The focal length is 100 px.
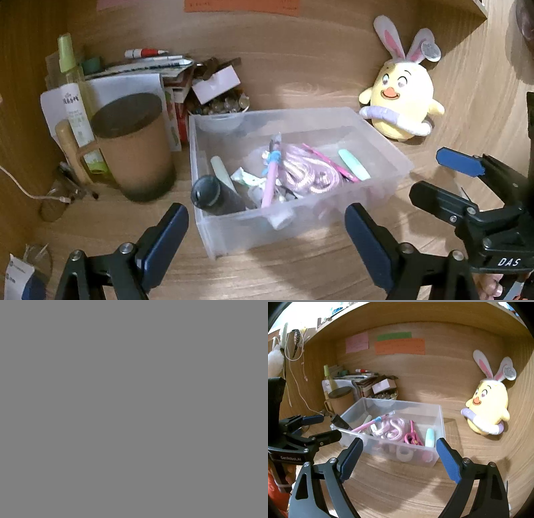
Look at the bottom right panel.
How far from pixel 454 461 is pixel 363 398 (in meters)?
0.326

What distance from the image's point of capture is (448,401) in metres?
0.381

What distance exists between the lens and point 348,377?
0.367 meters

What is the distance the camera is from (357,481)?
172 mm

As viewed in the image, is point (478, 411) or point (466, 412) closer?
point (478, 411)

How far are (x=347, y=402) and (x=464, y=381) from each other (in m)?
0.424

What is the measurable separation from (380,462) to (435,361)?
1.198ft

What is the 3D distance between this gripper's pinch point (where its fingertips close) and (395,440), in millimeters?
97

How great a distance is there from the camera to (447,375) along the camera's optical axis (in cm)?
33.3

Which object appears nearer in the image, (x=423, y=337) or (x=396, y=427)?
(x=396, y=427)

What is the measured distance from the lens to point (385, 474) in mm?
190

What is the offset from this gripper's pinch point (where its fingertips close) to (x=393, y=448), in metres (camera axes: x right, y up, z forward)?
(-0.011, -0.033, 0.058)

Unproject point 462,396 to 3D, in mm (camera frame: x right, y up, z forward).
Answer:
(253, 64, 347)

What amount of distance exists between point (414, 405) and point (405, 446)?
0.154 meters

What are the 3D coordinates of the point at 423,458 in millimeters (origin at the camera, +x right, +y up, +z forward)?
(49, -93, 186)

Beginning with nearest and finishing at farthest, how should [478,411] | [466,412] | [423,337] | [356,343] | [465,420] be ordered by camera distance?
[478,411], [466,412], [423,337], [465,420], [356,343]

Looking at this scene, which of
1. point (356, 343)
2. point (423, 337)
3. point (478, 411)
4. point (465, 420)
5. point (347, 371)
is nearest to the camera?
point (478, 411)

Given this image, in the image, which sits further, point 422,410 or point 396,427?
point 422,410

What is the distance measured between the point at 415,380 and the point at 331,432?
0.347 meters

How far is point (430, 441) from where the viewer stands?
250mm

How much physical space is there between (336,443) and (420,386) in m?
0.363

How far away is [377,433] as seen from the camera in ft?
0.768

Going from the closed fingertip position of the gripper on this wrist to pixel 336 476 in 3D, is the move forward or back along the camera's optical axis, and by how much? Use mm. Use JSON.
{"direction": "back", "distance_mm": 76}

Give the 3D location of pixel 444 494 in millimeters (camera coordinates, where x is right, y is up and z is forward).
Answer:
(89, -162, 140)

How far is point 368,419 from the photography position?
336 mm

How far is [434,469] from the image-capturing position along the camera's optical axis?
19.4cm

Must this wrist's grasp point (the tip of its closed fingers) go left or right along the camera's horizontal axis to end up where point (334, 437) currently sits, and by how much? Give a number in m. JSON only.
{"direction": "left", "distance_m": 0.097}
